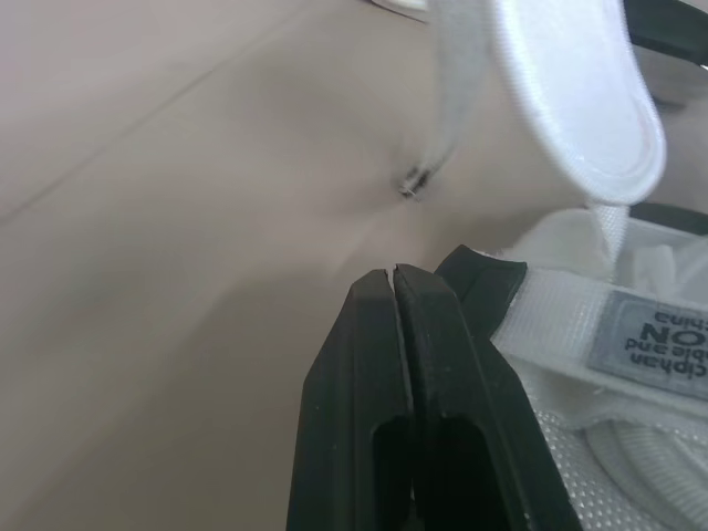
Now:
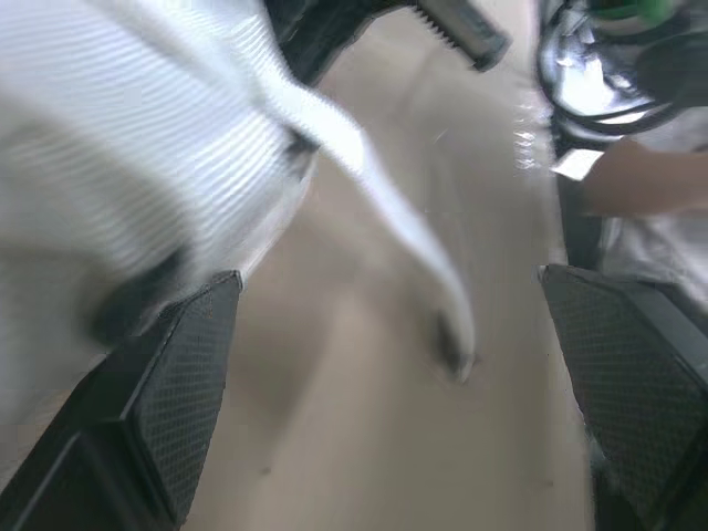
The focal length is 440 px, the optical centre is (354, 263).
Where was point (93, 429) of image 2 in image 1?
on the gripper
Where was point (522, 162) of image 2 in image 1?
out of view
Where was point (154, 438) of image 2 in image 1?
on the gripper
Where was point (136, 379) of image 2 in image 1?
on the gripper
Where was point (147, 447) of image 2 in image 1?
on the gripper
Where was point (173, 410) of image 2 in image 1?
on the gripper
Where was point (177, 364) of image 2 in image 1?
on the gripper
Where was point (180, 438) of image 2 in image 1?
on the gripper
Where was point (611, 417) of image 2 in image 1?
on the gripper
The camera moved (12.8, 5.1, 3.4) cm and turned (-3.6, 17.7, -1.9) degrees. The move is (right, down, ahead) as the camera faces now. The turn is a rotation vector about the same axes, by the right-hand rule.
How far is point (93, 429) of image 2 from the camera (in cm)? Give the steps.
Match in image 1: it moves with the camera, so can't triangulate
Estimated depth ~ 5.5 cm
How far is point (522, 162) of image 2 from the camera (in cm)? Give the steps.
Match in image 1: out of view, so can't triangulate
Estimated depth ~ 29.2 cm
